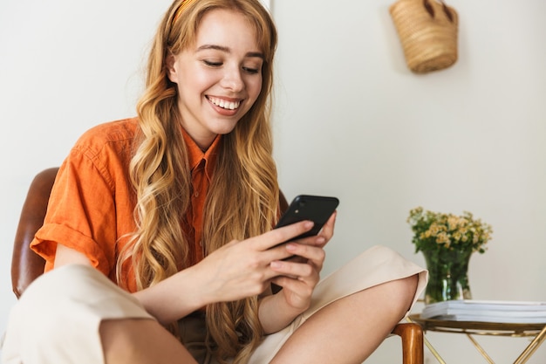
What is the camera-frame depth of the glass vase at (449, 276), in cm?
198.2
